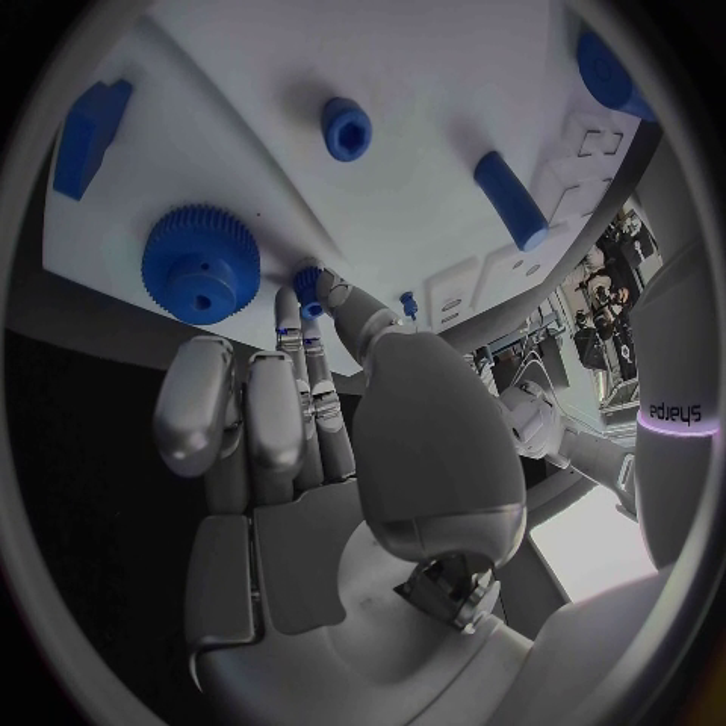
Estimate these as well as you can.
**Question:** From where the camera sits, does the blue gear at column 200, row 262 lie nearer than the small blue peg at column 309, row 286?
(A) Yes
(B) No
**Answer:** A

**Question:** Between the blue gear at column 200, row 262 and the point at column 248, row 247, what's the distance?
(A) 0.5 cm
(B) 5.0 cm
(C) 1.0 cm
(D) 2.3 cm
**Answer:** D

**Question:** What distance separates the point at column 478, row 265 from the camera?
(A) 16.6 cm
(B) 10.4 cm
**Answer:** A

